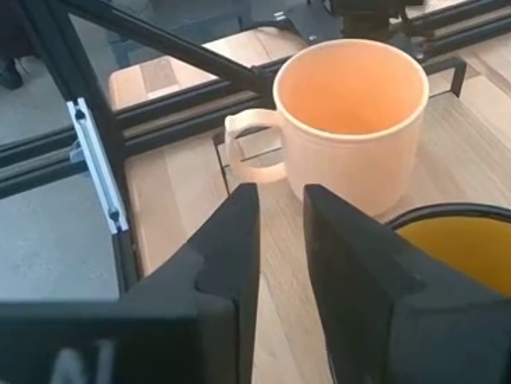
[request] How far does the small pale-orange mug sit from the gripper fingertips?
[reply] 20.6 cm.
